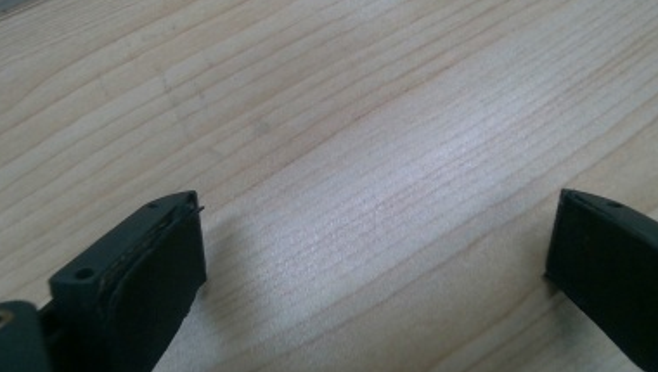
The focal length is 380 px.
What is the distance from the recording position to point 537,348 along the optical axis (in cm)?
9.0

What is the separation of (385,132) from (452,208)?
0.098 ft

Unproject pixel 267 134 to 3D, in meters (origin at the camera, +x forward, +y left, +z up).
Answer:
(0.117, 0.019, 0.016)

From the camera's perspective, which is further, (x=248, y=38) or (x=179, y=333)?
(x=248, y=38)

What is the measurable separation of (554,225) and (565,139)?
0.128 ft

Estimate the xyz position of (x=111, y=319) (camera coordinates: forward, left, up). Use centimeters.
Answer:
(5.8, 3.3, -2.0)

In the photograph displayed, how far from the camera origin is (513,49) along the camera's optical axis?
0.393ft

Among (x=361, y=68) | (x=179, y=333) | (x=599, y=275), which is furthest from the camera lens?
(x=361, y=68)

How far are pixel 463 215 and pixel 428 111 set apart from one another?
0.034 meters

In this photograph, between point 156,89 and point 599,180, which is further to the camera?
point 156,89

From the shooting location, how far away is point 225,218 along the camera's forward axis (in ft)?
0.356

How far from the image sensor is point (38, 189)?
117 mm

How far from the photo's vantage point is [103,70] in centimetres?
13.0

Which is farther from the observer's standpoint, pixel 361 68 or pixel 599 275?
pixel 361 68

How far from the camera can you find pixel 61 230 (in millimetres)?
111

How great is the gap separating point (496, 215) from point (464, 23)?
0.219ft

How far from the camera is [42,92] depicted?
0.423 ft

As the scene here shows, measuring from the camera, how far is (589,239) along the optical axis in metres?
0.073

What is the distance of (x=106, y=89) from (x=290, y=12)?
0.068 metres

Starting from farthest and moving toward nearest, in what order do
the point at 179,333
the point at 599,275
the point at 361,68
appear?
the point at 361,68
the point at 179,333
the point at 599,275

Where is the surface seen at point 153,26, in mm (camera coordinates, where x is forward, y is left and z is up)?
(135, 63, 57)

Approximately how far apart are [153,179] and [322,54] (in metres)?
0.067

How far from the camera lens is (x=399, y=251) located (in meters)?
0.101
